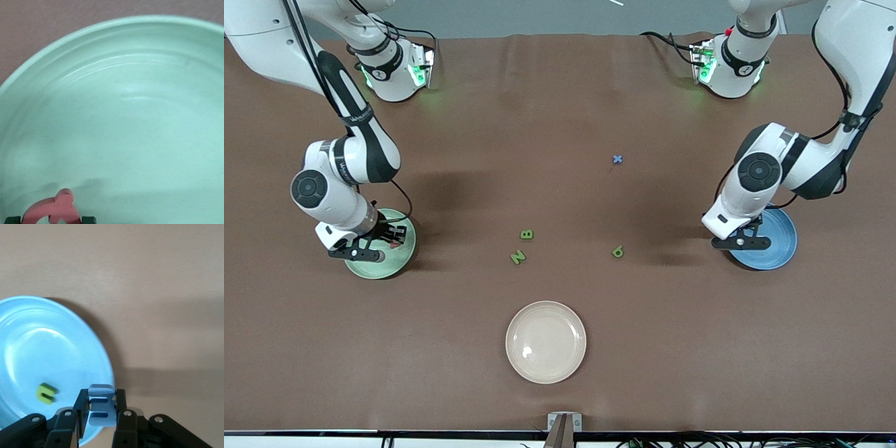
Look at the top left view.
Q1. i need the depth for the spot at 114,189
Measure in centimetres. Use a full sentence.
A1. Relative to the camera, the spot at 114,189 sits at a depth of 17.5 cm.

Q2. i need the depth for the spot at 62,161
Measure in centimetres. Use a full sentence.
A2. Relative to the camera, the spot at 62,161 sits at a depth of 16.9 cm.

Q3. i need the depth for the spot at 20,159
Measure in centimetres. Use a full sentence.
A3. Relative to the camera, the spot at 20,159 sits at a depth of 16.4 cm.

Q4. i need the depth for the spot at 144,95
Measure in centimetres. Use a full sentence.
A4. Relative to the camera, the spot at 144,95 sits at a depth of 17.0 cm.

